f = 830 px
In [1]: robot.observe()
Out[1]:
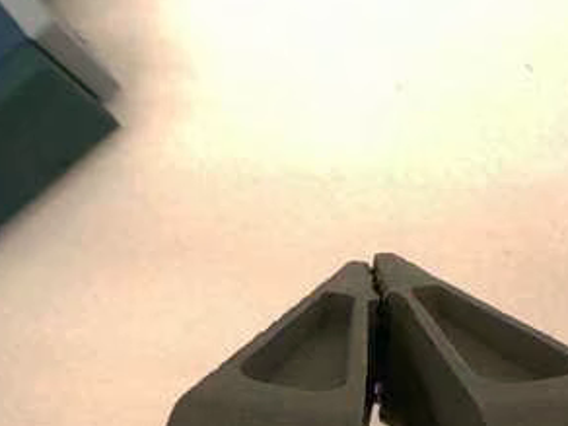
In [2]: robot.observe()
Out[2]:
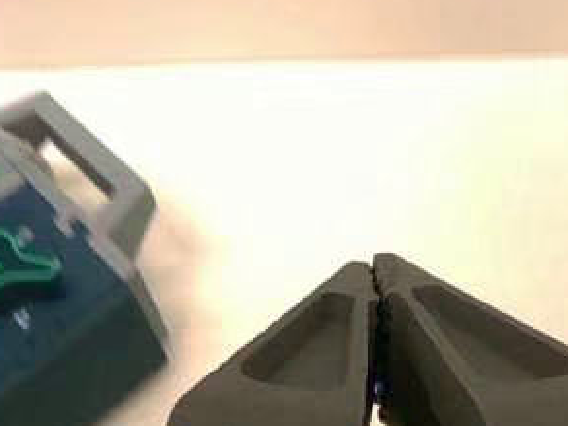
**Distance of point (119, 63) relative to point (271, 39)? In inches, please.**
4.9 inches

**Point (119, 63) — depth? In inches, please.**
25.6 inches

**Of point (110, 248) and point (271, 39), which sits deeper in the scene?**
point (271, 39)

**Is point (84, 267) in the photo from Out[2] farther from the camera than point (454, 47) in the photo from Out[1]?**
yes

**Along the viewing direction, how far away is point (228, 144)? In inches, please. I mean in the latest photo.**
23.3 inches

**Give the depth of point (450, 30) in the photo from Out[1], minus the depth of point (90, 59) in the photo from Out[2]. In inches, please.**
-12.4 inches

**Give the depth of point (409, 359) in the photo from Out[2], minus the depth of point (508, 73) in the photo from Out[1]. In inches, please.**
-8.5 inches

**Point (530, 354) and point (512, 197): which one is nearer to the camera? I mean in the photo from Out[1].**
point (530, 354)

